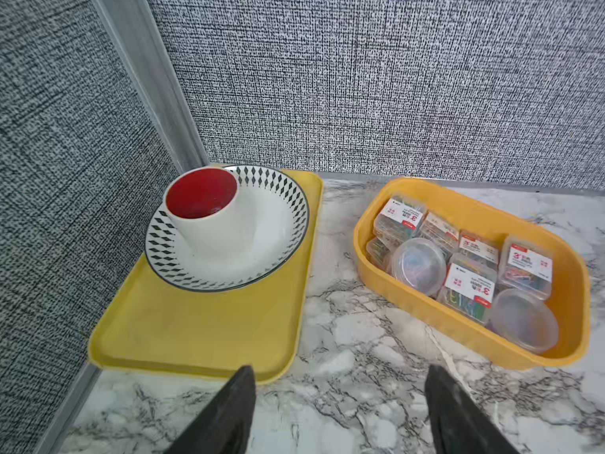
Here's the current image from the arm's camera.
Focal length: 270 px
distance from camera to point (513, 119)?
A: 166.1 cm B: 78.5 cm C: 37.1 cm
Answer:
C
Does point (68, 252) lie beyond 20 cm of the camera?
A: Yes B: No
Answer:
A
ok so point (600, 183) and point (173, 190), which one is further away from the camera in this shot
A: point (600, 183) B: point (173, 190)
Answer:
A
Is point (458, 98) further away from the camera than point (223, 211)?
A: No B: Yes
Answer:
B
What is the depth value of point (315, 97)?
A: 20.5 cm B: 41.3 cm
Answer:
B
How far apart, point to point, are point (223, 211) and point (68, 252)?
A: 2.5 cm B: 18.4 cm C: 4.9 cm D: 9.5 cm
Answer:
B
